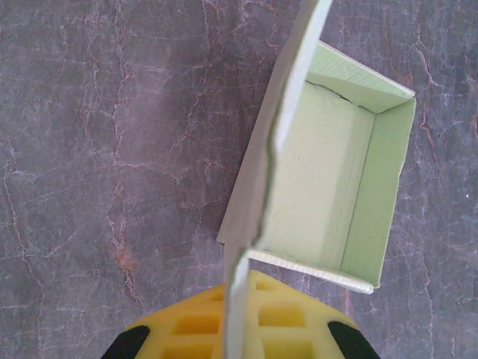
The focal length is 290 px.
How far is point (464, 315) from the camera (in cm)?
26.4
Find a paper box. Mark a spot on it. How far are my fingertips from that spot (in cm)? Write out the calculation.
Where the fingertips would meet: at (239, 289), depth ~ 9.4 cm
Paper box: at (311, 207), depth ~ 22.3 cm
Ahead = object depth - fingertip depth = 22.3 - 9.4 = 12.9 cm
Right of the fingertips ~ 5.6 cm
Down from the fingertips ~ -1.4 cm
Distance = sqrt(ahead**2 + right**2 + down**2) = sqrt(12.9**2 + 5.6**2 + (-1.4)**2) = 14.1 cm
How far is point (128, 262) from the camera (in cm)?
19.2
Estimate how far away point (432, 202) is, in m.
0.265
